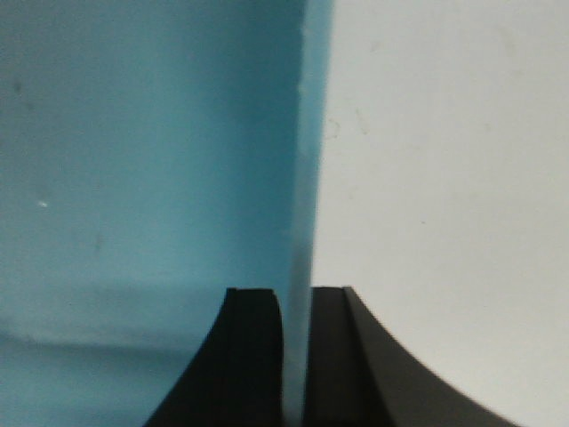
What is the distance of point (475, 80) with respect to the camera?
17.5 cm

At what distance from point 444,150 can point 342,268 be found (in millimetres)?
66

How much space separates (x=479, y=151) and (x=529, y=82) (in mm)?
32

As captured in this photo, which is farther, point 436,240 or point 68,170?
point 436,240

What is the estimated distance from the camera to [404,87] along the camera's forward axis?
17.6 cm

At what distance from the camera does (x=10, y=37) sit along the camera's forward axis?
0.516 ft

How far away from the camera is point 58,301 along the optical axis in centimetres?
18.6

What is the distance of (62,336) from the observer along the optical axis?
0.649 ft

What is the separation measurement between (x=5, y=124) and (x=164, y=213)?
0.066 metres

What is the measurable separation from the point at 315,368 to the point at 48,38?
0.147 m

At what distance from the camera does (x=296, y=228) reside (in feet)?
0.619

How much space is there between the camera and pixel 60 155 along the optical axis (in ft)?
0.545

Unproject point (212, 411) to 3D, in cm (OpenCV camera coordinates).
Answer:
(-1.1, 3.3, 6.8)

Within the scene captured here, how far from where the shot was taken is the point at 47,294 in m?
0.184

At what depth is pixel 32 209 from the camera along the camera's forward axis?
17.4 centimetres

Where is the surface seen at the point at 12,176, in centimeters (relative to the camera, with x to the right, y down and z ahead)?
(-10.4, -0.9, 17.0)

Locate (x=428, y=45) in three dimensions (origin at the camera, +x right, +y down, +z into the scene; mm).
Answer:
(56, -60, 172)

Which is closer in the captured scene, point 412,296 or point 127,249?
point 127,249

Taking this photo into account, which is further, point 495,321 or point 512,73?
point 495,321

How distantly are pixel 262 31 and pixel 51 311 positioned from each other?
0.146 meters
